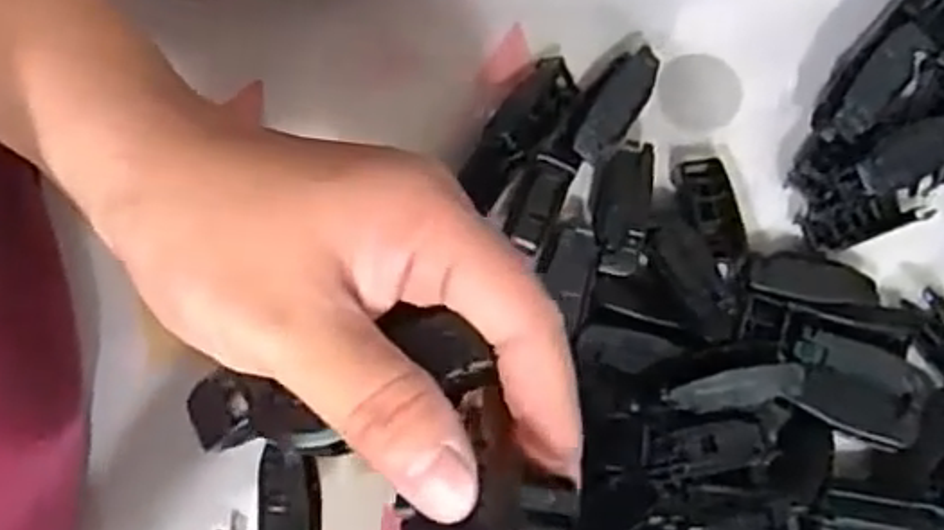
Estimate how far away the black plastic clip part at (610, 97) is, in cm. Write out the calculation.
Endpoints: (651, 48), (576, 155)
Actual size ≈ 4.7 cm
Size in the image = √((651 − 576)² + (155 − 48)²) = 131 px
Focal length ≈ 1010 px
Depth = focal length × actual size / size in the image = 1010 × 4.7 / 131 = 36.2 cm
